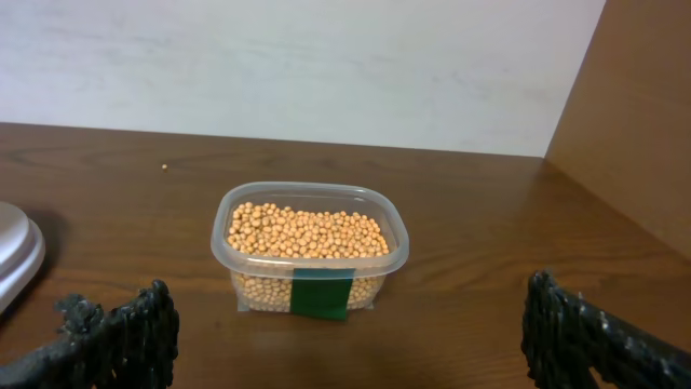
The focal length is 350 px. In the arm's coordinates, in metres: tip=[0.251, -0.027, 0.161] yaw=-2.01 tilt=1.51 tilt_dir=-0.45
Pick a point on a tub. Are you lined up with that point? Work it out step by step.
Tub: at (310, 249)
Going straight down, the gripper lands: below the image
Gap right in the image ≈ -0.016 m
Gap up in the image ≈ 0.168 m
Image right, in the arm's axes = (cos(yaw), sin(yaw)) = (cos(-2.01), sin(-2.01)) = (-0.425, -0.905)
Image up, in the arm's axes = (-sin(yaw), cos(yaw)) = (0.905, -0.425)
Move = gap right × image right + gap up × image up = -0.016 × (-0.425, -0.905) + 0.168 × (0.905, -0.425) = (0.159, -0.057) m
Goal = tip + move = (0.251, -0.027) + (0.159, -0.057) = (0.410, -0.084) m
Distance to move = √(0.159² + (-0.057)²) = 0.169 m
Lined up (within 0.02 m)? 0.169 ≥ 0.02, so no
